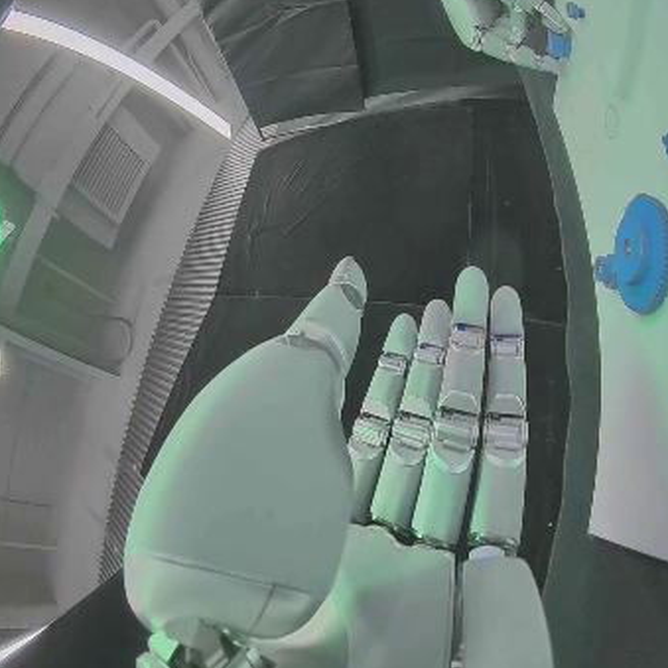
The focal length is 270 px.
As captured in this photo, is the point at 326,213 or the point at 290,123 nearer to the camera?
the point at 326,213

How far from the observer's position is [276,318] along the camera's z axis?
0.958 metres

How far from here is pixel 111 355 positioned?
1432 mm

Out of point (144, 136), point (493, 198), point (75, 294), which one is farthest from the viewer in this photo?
point (144, 136)

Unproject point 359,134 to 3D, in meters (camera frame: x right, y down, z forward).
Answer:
(0.123, -0.720, 1.091)

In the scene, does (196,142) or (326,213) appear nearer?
(326,213)

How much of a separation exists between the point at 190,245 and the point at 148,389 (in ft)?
2.459

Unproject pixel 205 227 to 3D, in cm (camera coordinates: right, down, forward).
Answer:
(-76.2, -53.1, 145.6)

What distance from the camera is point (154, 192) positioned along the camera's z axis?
1.684 meters

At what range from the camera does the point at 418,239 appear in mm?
807

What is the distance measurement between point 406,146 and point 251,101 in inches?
33.03

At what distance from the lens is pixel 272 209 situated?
117.2 centimetres

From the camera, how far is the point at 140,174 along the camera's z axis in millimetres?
1600

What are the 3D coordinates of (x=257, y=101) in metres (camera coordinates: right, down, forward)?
(-0.380, -0.990, 1.184)

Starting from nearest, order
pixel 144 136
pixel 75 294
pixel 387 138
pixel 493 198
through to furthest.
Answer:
1. pixel 493 198
2. pixel 387 138
3. pixel 75 294
4. pixel 144 136

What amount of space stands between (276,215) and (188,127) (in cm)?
160.3

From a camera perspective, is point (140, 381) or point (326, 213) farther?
point (140, 381)

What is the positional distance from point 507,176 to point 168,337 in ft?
5.393

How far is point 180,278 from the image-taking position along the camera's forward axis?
142.4cm

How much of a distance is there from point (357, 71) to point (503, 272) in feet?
3.138

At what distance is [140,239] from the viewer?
1.613 metres

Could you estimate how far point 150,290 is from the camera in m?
1.573

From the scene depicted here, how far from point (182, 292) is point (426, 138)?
136.3cm
